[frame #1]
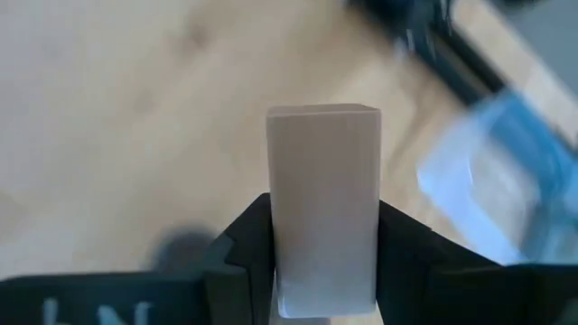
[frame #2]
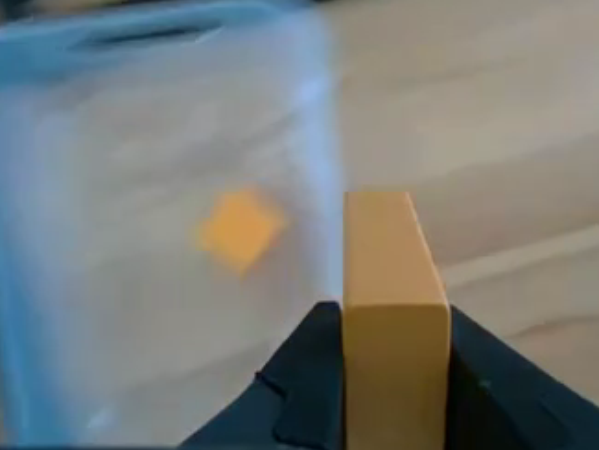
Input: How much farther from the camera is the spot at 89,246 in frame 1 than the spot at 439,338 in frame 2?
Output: 0.159 m
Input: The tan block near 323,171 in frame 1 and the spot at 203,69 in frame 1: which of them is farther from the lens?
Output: the spot at 203,69 in frame 1
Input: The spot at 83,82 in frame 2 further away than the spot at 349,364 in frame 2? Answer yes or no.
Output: yes
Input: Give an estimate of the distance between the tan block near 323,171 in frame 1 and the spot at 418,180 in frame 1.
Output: 0.326 m
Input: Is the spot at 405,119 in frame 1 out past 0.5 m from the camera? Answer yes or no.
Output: no
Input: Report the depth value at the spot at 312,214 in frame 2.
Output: 0.315 m
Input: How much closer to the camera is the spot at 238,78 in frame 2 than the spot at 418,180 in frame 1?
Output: 0.052 m
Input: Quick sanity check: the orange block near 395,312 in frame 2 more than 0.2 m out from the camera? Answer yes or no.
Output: no
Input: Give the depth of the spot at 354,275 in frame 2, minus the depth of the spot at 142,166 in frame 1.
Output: -0.172 m
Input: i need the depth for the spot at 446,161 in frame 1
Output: 0.336 m
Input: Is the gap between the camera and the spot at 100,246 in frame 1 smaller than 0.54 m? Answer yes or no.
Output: yes
